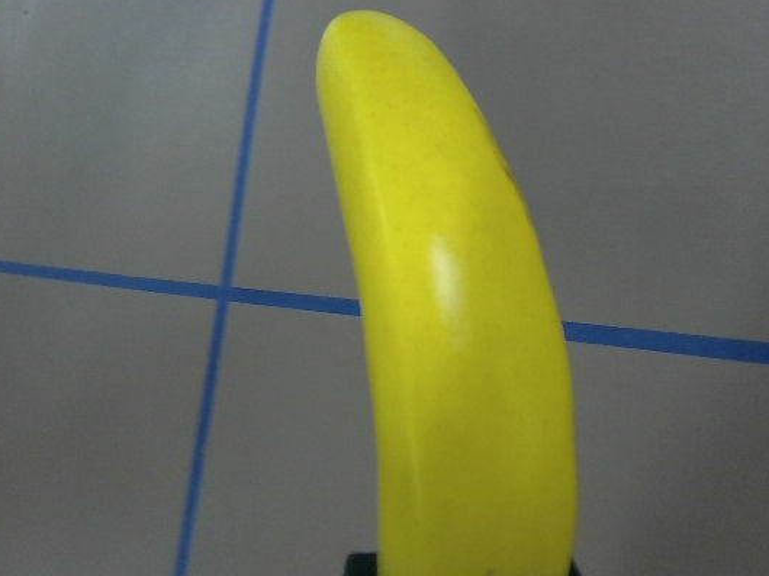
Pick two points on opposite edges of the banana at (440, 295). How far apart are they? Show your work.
True span ≈ 3.3 cm
Opposite edges: (362, 305), (548, 282)
Apparent span = √((548 − 362)² + (305 − 282)²) = 187 px
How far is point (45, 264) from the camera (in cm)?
56.1
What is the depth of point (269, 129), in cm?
48.0
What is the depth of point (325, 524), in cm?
39.4
